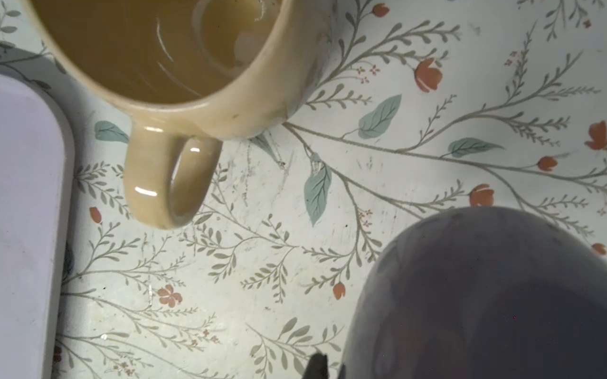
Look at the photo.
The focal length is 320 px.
How far is the spot at pixel <292, 367> from me, looking through this camera?
=> 212 mm.
For this image, determine the depth of the spot at pixel <292, 341>.
=> 209 mm.
Tell me if the spot at pixel <307, 16> is farther away than the spot at pixel <586, 241>.
=> Nope.
